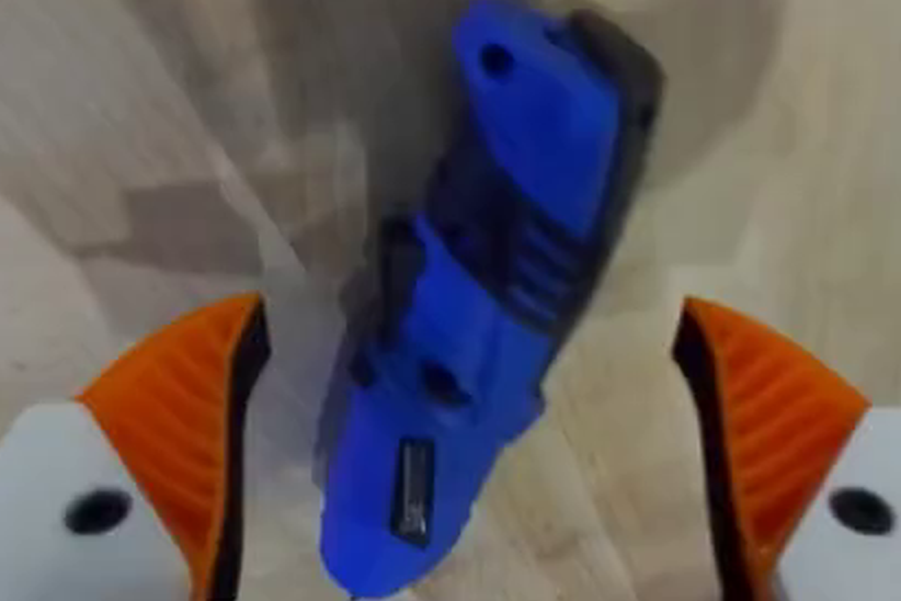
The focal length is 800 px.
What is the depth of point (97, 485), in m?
0.123
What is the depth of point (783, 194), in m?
0.246
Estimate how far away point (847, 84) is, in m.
0.220
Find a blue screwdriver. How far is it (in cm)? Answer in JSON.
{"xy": [494, 273], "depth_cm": 17.2}
